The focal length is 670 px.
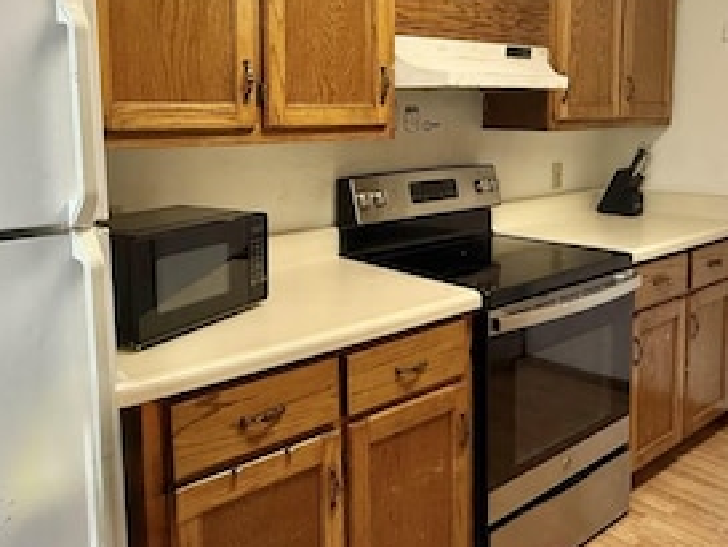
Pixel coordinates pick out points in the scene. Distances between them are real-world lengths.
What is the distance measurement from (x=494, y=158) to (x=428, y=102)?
45 cm

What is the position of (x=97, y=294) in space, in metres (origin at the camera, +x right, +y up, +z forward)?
(-0.42, -0.02, 1.05)

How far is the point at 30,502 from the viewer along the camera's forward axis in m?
1.07

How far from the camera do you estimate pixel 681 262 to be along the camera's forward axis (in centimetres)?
259

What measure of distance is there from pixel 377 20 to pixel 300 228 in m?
0.70

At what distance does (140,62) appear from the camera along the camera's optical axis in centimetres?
143

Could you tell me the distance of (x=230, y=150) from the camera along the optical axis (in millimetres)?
1960

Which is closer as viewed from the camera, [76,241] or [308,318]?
[76,241]

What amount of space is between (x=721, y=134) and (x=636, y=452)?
4.65ft

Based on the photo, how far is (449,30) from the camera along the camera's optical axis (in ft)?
6.78

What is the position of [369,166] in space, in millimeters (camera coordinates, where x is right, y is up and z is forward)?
(18, 392, 2304)

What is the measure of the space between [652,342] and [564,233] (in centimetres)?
52

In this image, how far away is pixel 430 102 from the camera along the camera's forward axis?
2.42 metres

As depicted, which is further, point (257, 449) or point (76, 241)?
point (257, 449)

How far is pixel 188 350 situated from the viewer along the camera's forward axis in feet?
4.62

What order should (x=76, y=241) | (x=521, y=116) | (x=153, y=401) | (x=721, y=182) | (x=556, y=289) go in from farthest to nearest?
(x=721, y=182), (x=521, y=116), (x=556, y=289), (x=153, y=401), (x=76, y=241)

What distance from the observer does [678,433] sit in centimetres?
275

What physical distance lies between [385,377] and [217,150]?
83 centimetres

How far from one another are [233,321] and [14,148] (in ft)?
2.44

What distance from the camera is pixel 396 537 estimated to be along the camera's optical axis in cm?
180

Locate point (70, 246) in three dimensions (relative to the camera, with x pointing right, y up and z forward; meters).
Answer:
(-0.45, 0.05, 1.02)

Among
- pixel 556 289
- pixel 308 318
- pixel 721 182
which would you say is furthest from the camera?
pixel 721 182
